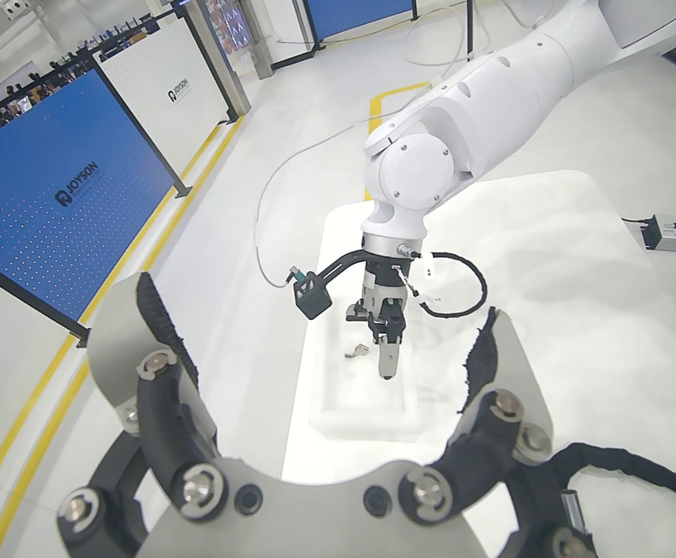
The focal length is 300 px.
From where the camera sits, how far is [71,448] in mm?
1260

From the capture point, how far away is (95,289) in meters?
1.834

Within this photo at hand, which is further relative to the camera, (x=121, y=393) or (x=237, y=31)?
(x=237, y=31)

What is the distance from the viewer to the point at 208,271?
1.837 m

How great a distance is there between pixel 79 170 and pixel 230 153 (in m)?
1.466

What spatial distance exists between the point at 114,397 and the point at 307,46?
5.518 meters

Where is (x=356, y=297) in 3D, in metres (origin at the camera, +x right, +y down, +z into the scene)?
(0.036, 0.036, 0.594)

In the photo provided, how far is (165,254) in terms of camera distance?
6.970 ft

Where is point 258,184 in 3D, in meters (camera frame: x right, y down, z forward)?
(-0.632, -0.751, 2.385)

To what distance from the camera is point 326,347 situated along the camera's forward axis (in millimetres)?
536

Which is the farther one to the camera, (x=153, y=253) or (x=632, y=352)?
(x=153, y=253)

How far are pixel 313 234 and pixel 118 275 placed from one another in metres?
1.506

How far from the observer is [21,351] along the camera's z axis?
1.497m

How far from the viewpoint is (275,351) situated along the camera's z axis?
132.1 centimetres

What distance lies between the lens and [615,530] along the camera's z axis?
31.1 cm

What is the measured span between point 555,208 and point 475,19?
4181 mm

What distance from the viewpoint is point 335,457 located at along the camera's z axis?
438 mm

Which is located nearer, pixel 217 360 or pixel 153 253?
pixel 217 360

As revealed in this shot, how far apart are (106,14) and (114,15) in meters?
0.110

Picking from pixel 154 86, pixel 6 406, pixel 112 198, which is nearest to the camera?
pixel 6 406

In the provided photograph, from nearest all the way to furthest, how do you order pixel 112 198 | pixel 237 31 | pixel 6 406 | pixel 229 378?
pixel 229 378
pixel 6 406
pixel 112 198
pixel 237 31

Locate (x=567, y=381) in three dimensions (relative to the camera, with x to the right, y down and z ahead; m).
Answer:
(0.324, 0.144, 0.429)

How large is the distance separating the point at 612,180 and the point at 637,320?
1462 millimetres
